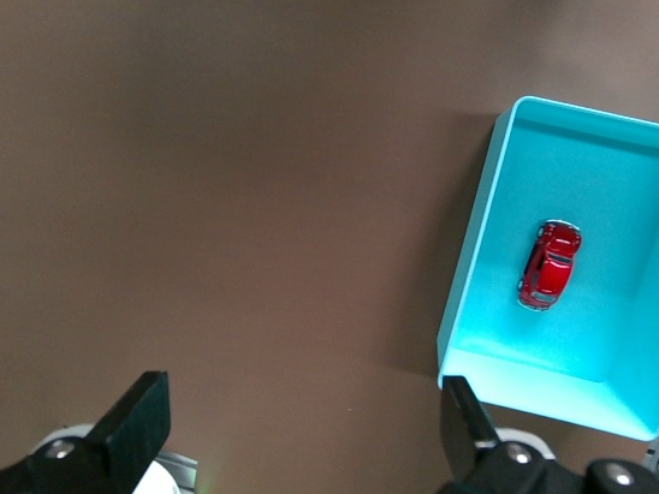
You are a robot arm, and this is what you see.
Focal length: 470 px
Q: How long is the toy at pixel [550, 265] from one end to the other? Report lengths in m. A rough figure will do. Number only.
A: 0.10
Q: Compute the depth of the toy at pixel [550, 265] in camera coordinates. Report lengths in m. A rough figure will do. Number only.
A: 0.50
